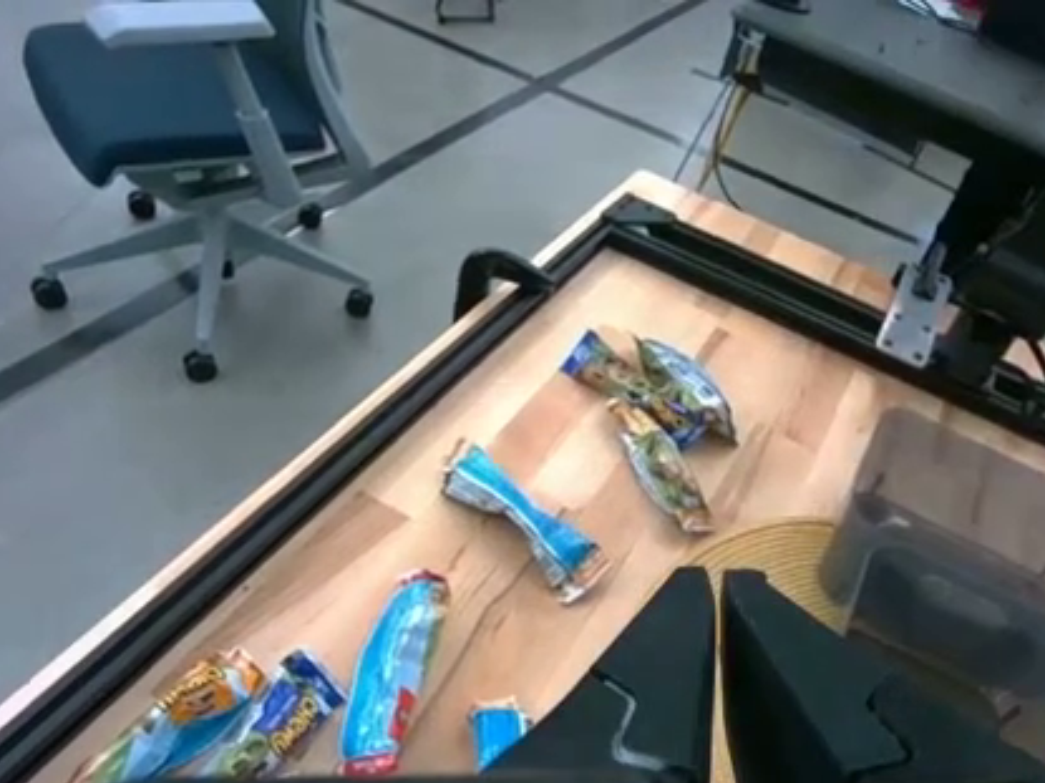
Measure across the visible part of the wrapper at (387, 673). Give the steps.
True size ≈ 3.5 cm
Endpoints: (359, 664), (421, 684)
Size in pixels = √((421 - 359)² + (684 - 664)²) = 65 px
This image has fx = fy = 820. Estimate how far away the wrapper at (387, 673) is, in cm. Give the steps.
Distance from the camera = focal length × true size / size in pixels = 820 × 3.5 / 65 = 44.2 cm
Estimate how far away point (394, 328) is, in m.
1.923
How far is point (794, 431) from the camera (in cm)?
68.4
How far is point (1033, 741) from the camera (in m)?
0.476
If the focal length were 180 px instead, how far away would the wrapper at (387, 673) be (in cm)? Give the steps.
Distance from the camera = focal length × true size / size in pixels = 180 × 3.5 / 65 = 9.7 cm
